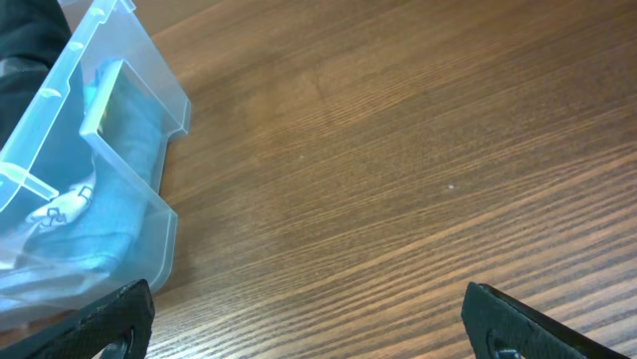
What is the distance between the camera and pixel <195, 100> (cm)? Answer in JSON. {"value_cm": 37.8}
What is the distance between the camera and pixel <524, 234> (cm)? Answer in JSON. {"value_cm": 18.8}
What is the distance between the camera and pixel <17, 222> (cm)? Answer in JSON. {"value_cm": 16.3}
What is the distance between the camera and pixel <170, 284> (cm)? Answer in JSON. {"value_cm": 24.4}
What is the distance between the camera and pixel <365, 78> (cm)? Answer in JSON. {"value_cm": 30.7}
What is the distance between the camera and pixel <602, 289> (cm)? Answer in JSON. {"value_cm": 16.2}
